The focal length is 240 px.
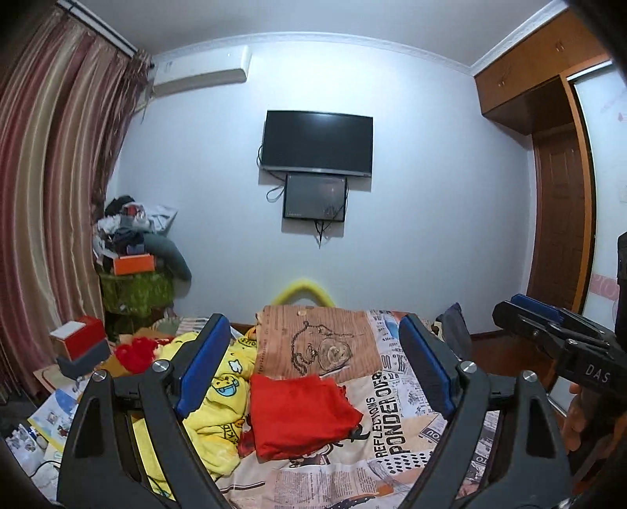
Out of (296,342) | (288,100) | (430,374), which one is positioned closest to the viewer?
(430,374)

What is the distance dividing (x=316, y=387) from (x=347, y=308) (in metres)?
1.132

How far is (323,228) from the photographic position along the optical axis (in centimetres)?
159.3

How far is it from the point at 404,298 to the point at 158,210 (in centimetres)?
191.5

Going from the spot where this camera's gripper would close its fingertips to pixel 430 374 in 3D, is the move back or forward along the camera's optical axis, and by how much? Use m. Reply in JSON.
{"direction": "back", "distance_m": 0.040}

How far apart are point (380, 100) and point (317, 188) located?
0.854 m

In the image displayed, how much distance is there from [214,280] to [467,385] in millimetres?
1747

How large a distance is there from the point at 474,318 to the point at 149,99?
342.8 cm

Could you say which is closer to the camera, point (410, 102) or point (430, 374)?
point (430, 374)

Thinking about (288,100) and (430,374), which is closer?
(430,374)

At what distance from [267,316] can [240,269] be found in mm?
889

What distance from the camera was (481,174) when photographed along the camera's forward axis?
1550 millimetres

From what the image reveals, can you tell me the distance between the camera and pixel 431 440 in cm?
33.6

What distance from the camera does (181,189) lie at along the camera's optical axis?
1.532m

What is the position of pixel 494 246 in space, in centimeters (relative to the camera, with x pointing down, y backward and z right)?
(-4.2, -163.3, 153.6)

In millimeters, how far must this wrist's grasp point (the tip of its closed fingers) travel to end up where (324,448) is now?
436

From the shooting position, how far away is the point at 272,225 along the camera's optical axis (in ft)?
5.201

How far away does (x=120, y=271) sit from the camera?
1.057 m

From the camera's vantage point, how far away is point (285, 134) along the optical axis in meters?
1.424

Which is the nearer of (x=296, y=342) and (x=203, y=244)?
(x=296, y=342)

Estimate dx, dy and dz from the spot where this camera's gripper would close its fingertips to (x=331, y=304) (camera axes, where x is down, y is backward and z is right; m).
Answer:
(0.327, -1.507, 0.118)

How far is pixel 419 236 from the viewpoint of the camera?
63.36 inches

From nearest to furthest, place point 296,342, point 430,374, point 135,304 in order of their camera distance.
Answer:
point 430,374 → point 296,342 → point 135,304

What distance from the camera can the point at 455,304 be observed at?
157.0 centimetres

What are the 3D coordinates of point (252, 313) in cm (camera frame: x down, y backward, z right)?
(44.7, -166.6, -44.4)

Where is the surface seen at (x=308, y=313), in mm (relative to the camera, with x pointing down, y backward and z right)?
(230, -883, -23)

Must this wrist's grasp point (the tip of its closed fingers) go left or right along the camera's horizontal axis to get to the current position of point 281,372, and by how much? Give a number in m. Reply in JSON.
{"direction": "left", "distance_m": 0.097}
